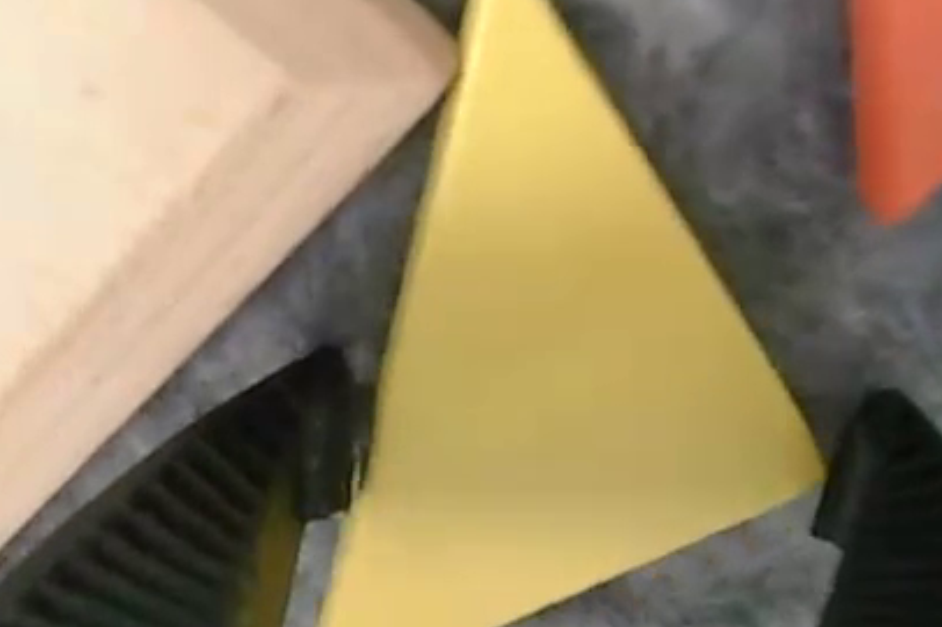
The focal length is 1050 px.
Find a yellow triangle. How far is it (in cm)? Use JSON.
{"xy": [558, 291], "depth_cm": 10.4}
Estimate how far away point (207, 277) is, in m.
0.11
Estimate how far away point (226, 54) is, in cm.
9.9
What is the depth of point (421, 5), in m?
0.10
